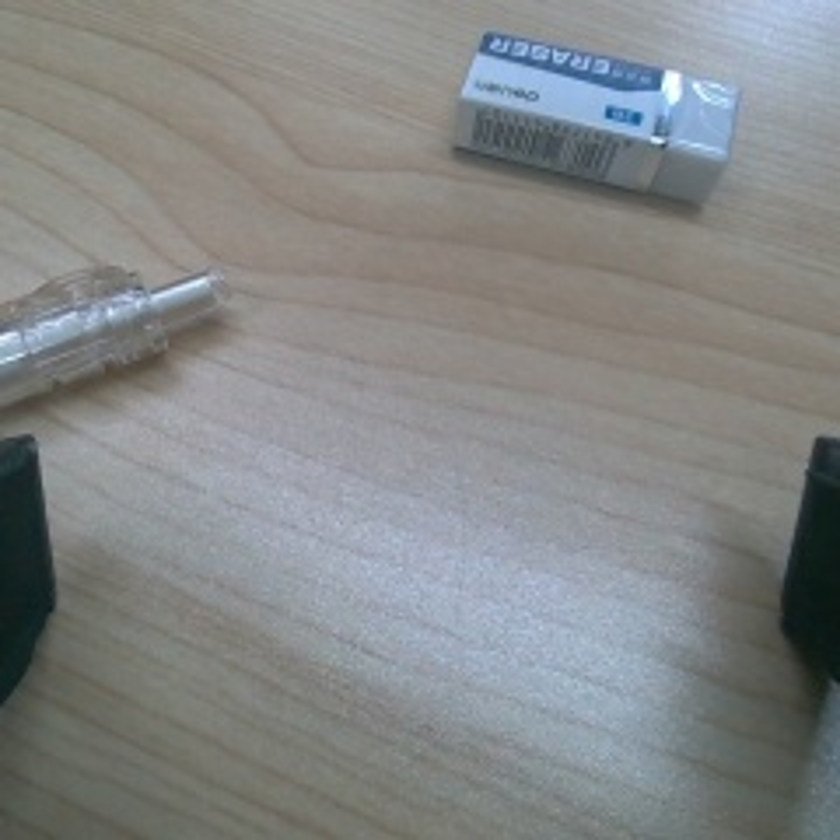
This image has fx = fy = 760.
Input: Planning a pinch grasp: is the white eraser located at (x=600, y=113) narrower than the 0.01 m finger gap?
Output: no
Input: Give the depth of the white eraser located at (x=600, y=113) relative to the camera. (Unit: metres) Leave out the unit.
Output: 0.120
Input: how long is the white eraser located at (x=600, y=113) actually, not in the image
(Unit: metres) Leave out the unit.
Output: 0.043
